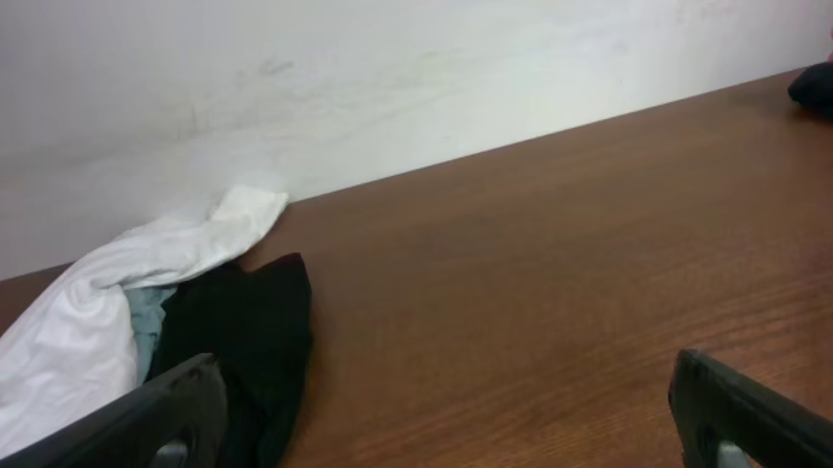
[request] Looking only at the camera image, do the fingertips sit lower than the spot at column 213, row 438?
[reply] nope
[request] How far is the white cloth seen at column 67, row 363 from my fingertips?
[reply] about 375 mm
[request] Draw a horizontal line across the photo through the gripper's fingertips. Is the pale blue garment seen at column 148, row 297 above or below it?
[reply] above
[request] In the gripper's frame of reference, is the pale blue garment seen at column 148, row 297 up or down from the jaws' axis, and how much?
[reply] down by 162 mm
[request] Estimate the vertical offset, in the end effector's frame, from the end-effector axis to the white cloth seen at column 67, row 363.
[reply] down by 173 mm
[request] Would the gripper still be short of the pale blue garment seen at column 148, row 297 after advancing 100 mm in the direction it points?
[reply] yep
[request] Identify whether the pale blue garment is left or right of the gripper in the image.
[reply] left
